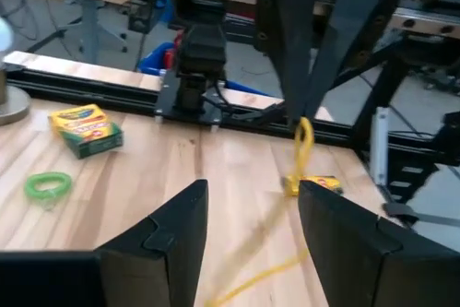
how far ahead of the gripper tips is the yellow crayon box at pixel (91, 135) along its axis
(Unit: cm) Leave out the unit.
32.6

The yellow crayon box at pixel (91, 135) - right of the hand or not? True or false?
False.

